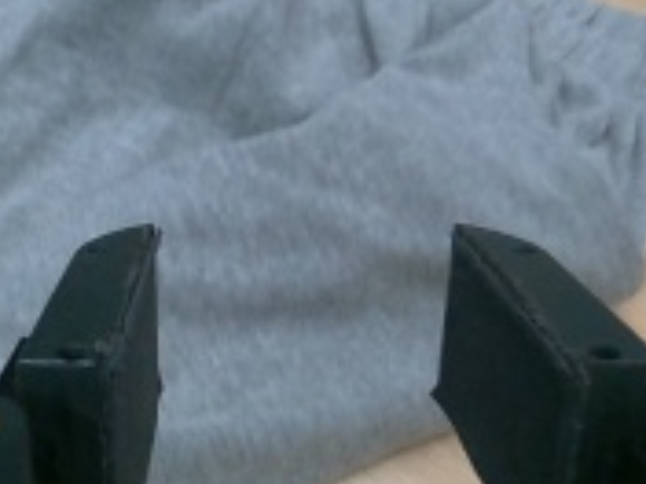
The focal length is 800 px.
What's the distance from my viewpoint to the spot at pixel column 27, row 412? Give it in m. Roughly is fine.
Depth: 0.07 metres.
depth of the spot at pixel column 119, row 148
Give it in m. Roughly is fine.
That's 0.25 metres.
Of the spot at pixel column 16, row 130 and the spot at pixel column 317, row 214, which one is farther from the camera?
The more distant is the spot at pixel column 16, row 130.
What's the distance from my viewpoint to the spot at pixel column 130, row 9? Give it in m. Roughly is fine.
Maybe 0.24 metres.
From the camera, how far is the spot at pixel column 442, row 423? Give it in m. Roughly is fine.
It's roughly 0.20 metres from the lens.
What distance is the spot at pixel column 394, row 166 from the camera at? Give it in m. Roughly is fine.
I'd say 0.20 metres.
